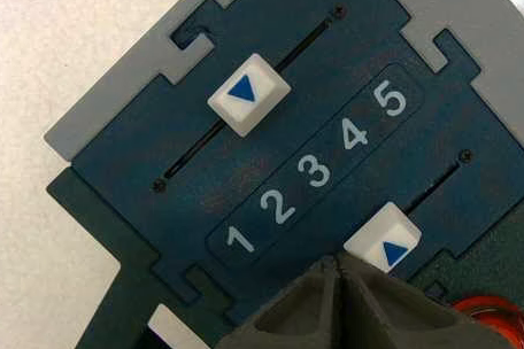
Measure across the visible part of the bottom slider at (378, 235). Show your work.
Physical span ≈ 1.5 cm
Endpoints: (365, 222), (403, 260)
Apparent span = √((403 - 365)² + (260 - 222)²) = 54 px
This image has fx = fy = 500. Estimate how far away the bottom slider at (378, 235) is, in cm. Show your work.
Distance from the camera = focal length × physical span / apparent span = 500 × 1.5 / 54 = 13.9 cm
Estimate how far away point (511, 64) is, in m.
0.14
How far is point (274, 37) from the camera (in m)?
0.14
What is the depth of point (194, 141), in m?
0.14
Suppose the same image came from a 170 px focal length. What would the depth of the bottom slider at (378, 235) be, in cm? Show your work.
Distance from the camera = focal length × physical span / apparent span = 170 × 1.5 / 54 = 4.7 cm
